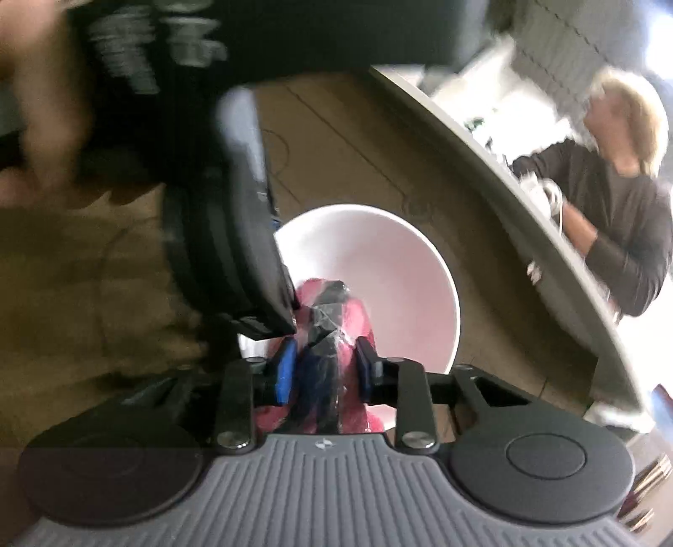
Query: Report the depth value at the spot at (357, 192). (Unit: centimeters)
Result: Roughly 38.6 cm
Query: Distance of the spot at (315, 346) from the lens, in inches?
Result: Roughly 4.8 in
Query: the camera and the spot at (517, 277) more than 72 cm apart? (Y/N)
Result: N
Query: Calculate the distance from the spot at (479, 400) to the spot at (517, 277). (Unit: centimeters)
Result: Roughly 40.0 cm
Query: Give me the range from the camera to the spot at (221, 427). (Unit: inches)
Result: Roughly 2.4 in
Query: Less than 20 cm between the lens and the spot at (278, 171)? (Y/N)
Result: N
